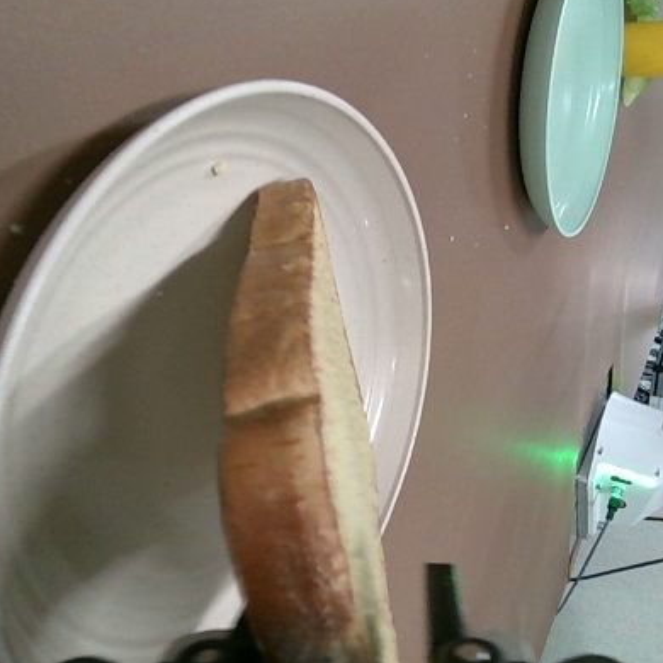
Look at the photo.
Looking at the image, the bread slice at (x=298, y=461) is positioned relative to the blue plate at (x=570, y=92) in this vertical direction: down.
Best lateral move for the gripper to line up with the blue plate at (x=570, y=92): right.
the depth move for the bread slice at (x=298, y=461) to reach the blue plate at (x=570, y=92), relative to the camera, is farther
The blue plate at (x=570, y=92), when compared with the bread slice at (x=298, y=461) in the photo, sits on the right.
